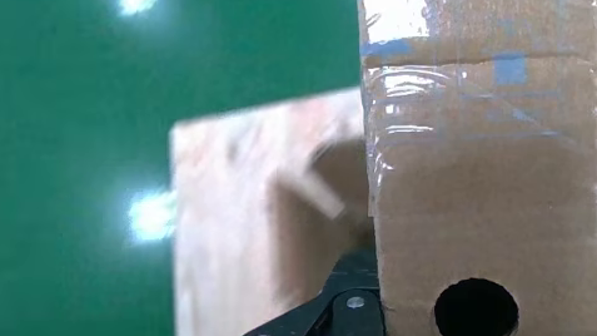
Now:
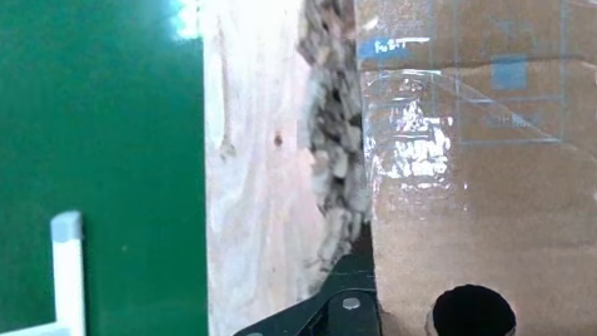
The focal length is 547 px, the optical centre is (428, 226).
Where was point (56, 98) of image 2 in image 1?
out of view
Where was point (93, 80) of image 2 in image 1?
out of view
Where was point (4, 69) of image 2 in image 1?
out of view
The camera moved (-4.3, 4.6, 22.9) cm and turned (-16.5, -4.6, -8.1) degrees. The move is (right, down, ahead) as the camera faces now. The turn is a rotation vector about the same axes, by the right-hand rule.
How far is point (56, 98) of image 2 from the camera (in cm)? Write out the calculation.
Match in image 1: out of view, so can't triangulate
Depth ≈ 44.2 cm
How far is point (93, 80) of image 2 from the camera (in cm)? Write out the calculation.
Match in image 1: out of view, so can't triangulate
Depth ≈ 43.5 cm
